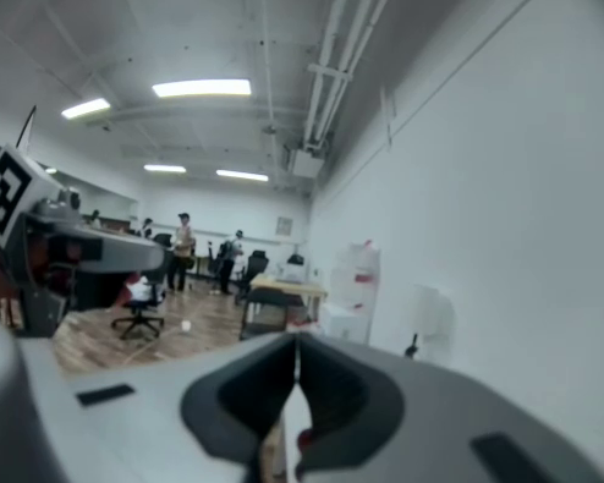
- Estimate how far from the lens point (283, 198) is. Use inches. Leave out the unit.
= 219.3
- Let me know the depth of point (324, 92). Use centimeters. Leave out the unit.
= 174.1
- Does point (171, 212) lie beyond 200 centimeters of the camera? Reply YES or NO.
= YES.
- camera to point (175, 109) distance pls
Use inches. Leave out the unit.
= 102.9
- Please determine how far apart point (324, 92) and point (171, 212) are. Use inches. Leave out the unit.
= 217.6
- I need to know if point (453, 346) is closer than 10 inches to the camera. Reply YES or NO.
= NO.
